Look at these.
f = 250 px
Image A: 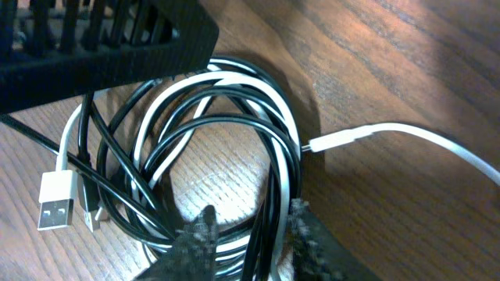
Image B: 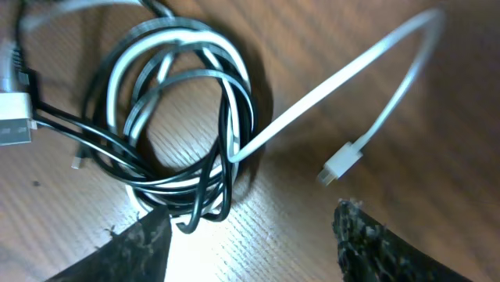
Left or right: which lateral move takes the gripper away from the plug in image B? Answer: left
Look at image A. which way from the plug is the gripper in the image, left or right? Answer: right
